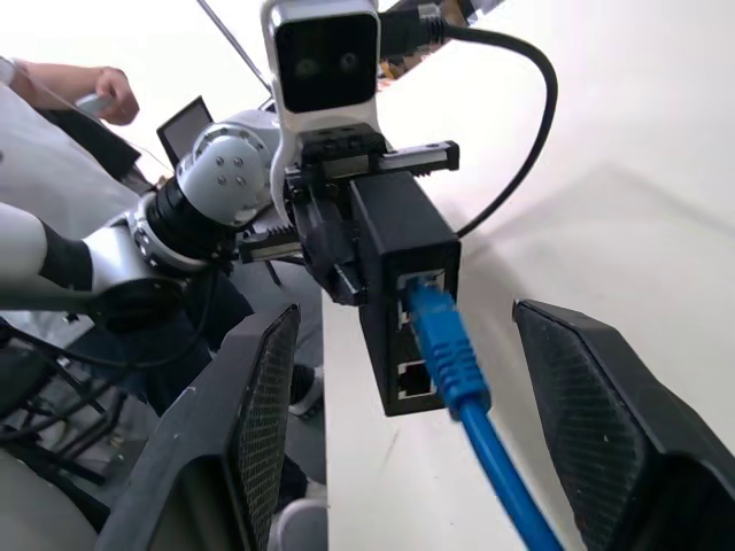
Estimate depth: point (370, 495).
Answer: 22.9 centimeters.
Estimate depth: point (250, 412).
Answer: 6.5 centimeters.
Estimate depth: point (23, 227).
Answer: 27.5 centimeters.
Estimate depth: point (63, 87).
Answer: 87.2 centimeters.
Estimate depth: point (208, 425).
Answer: 6.2 centimeters.
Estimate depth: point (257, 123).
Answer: 26.9 centimeters.
